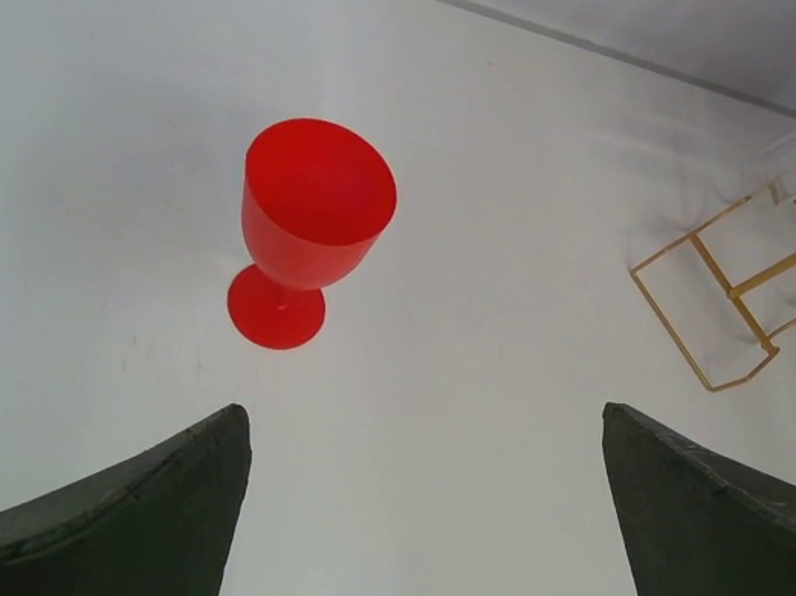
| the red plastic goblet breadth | 0.072 m. |
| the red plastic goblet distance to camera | 0.358 m. |
